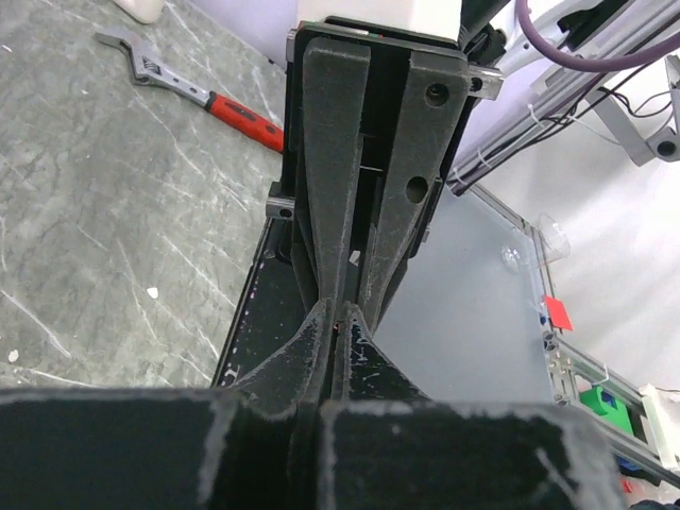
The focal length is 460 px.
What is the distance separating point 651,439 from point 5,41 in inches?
42.45

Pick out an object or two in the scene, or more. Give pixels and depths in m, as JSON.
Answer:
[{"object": "red-handled wrench", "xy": [197, 94], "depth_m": 0.531}]

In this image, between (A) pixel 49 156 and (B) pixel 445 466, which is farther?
(A) pixel 49 156

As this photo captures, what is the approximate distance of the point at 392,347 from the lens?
52.7 centimetres

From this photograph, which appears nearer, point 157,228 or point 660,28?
point 157,228

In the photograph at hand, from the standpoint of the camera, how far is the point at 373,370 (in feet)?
0.29

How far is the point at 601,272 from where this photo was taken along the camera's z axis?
124.2 cm

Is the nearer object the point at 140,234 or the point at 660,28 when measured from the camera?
the point at 140,234

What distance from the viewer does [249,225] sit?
492 mm

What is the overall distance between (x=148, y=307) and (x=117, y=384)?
0.07 metres

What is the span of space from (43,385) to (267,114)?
0.42 meters

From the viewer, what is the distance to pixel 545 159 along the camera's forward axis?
995 millimetres

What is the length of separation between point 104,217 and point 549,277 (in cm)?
80.0

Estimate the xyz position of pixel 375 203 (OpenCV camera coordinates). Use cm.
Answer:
(1.3, -1.9, 17.0)

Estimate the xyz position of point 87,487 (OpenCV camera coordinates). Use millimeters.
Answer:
(-17, 15, 31)

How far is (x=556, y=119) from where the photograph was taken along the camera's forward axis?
2.316 feet

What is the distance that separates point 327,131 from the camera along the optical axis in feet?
0.52

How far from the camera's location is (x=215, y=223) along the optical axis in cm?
46.7
